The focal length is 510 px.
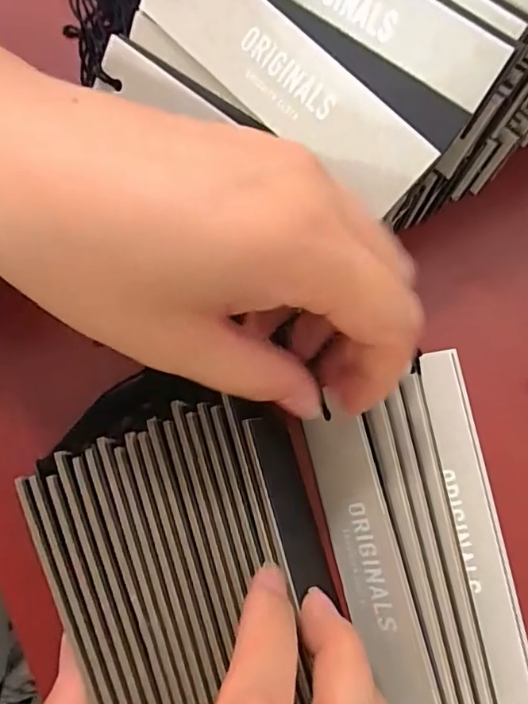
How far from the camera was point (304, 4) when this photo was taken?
0.176 metres

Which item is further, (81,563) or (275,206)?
(81,563)

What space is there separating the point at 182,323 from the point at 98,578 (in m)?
0.105

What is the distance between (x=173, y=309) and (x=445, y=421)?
0.118 m

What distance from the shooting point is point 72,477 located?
18.7cm

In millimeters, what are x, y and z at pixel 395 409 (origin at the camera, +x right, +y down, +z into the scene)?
(49, 20, 182)

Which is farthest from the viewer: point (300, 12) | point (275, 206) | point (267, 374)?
point (300, 12)

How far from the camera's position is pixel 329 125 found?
0.578ft

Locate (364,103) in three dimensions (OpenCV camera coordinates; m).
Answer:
(0.036, -0.086, 0.170)

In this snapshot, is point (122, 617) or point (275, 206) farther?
point (122, 617)

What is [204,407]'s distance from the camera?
0.185m

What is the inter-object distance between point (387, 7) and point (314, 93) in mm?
35

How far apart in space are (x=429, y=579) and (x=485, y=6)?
0.190 metres

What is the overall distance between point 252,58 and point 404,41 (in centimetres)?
5.5

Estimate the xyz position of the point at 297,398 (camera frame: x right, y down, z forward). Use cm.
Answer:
(1.1, 1.4, 16.1)

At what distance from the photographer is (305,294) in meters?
0.121

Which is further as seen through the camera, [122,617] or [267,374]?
[122,617]

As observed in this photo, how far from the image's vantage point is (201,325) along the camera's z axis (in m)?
0.130

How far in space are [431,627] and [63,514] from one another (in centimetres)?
13.4

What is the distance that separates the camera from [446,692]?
16.9 cm

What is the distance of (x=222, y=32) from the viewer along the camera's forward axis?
18.6 cm

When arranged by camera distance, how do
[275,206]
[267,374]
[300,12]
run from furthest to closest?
[300,12] > [267,374] > [275,206]

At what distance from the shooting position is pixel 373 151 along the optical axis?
6.76 inches
